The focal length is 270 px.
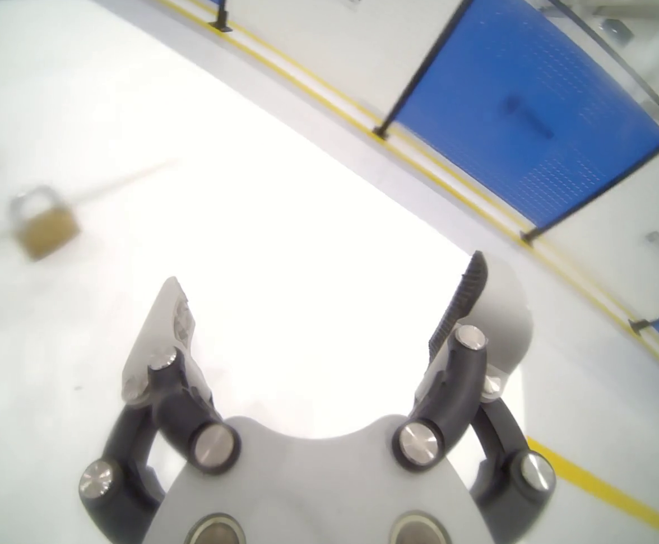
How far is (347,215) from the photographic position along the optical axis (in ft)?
1.301

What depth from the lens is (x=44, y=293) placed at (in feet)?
0.653

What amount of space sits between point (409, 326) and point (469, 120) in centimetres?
200.0

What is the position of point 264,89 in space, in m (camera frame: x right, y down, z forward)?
(-0.420, -1.163, 1.641)

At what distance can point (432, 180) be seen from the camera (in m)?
1.928

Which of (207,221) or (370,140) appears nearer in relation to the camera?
(207,221)

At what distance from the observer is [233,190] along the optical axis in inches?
13.09

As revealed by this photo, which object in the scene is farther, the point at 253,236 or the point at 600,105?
the point at 600,105

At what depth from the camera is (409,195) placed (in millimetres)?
1705

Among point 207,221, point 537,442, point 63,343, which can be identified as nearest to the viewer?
point 63,343

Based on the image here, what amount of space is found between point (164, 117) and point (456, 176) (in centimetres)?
217.2

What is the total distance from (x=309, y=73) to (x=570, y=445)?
2763mm

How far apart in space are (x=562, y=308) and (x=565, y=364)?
48.3 cm

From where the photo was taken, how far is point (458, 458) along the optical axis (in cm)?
28.0

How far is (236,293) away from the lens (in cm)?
27.0

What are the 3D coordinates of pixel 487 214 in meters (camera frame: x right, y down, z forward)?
(1.191, -0.432, 2.022)

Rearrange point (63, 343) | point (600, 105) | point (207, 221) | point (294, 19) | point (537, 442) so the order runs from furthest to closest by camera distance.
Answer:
1. point (294, 19)
2. point (600, 105)
3. point (537, 442)
4. point (207, 221)
5. point (63, 343)

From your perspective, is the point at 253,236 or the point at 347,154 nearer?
the point at 253,236

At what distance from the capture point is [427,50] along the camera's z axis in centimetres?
159.6

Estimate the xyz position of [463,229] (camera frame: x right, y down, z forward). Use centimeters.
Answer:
(88.6, -28.2, 178.2)

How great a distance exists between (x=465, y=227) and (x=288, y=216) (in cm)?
176.5

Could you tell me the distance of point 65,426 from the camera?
0.170 meters

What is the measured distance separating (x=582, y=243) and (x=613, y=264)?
0.335 meters
